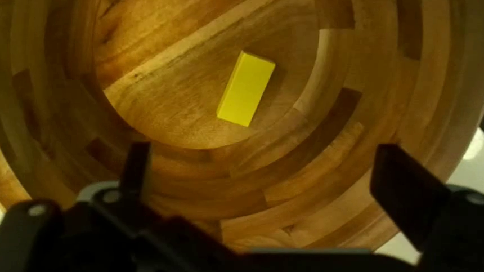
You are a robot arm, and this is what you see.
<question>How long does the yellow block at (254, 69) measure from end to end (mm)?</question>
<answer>59 mm</answer>
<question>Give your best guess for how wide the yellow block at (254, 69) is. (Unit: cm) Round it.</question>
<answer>3 cm</answer>
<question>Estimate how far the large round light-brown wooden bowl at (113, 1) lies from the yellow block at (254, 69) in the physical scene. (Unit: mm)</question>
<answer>125 mm</answer>
